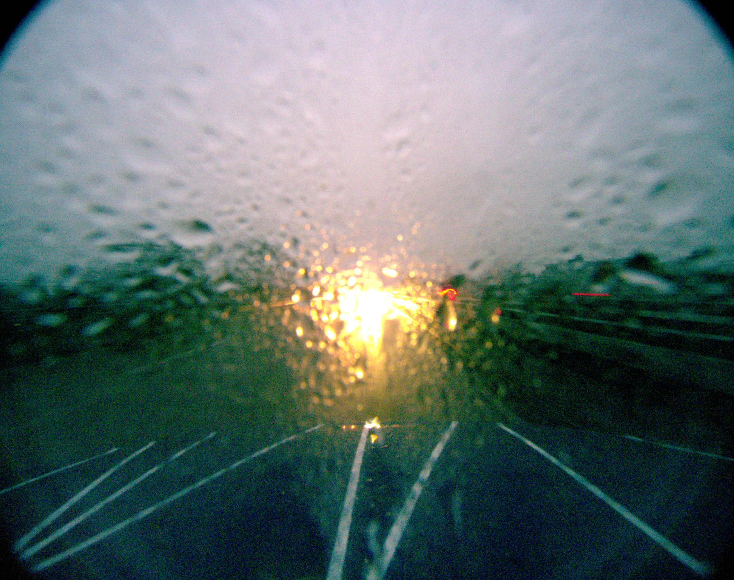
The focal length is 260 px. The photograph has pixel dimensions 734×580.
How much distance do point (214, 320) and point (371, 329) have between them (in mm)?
9596

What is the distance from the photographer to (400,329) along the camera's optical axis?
1055cm

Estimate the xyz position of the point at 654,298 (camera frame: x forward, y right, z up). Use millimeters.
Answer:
(9820, 10910, -209)

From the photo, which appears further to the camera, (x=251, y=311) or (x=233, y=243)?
(x=233, y=243)

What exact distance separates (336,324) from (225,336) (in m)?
4.80

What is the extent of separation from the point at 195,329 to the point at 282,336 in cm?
604

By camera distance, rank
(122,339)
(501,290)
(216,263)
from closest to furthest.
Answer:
1. (122,339)
2. (501,290)
3. (216,263)

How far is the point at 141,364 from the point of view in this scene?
6.41 m

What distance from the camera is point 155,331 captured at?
1068cm

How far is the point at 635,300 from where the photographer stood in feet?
32.7

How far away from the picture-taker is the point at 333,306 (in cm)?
2776

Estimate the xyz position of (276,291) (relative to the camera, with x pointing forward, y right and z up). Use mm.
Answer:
(37802, -13469, 168)

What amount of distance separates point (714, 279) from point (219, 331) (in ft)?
95.4

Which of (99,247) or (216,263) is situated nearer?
(99,247)

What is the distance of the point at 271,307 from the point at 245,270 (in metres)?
24.3

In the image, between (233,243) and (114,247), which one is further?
(233,243)

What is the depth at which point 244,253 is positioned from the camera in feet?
142

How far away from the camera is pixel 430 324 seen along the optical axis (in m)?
11.1

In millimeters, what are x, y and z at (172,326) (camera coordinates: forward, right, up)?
(11634, -8858, -1513)

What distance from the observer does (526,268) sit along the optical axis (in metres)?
61.7

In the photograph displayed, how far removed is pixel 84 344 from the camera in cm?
803

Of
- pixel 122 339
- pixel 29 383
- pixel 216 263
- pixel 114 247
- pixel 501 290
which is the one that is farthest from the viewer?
pixel 216 263

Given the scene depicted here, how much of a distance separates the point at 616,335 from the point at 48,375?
461 inches
